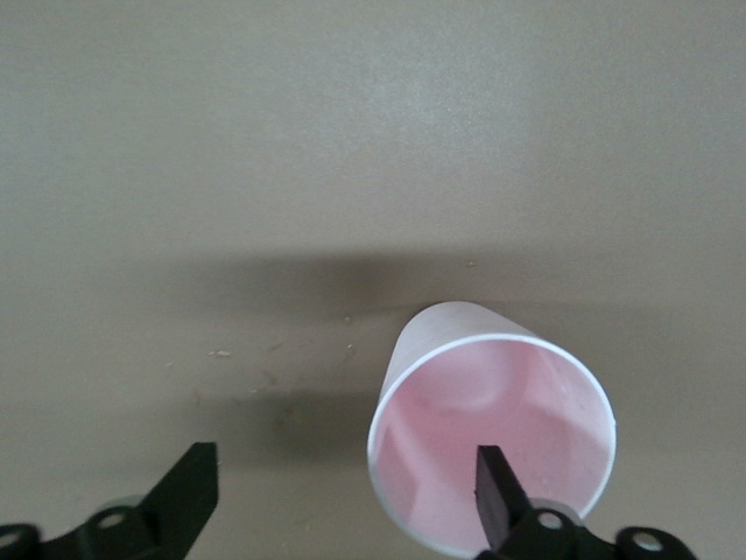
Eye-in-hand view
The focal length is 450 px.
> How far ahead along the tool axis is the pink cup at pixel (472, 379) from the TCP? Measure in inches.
It's 2 in.
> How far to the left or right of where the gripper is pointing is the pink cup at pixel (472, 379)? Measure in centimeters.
That's 6 cm to the right.
